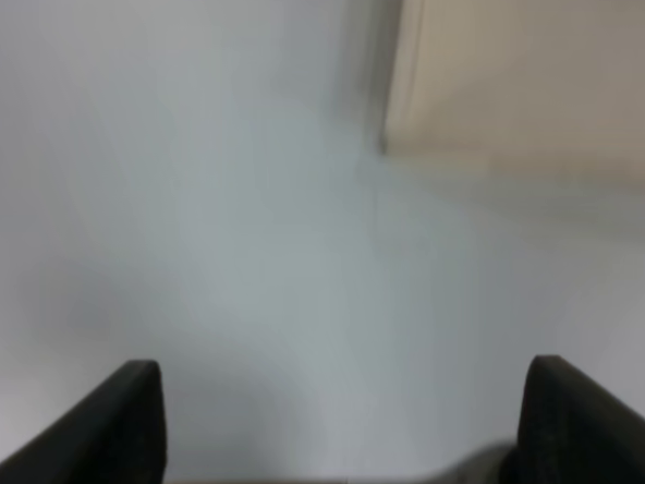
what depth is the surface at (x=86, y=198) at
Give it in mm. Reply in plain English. It's 383mm away.
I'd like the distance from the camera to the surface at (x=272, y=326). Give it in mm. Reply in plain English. I'd estimate 392mm.
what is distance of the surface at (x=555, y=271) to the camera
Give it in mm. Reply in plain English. 394mm, roughly.
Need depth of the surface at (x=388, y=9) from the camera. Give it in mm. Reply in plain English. The depth is 380mm.
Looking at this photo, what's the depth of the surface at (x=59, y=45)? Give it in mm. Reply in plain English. The surface at (x=59, y=45) sits about 376mm away.
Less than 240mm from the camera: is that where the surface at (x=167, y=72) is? no
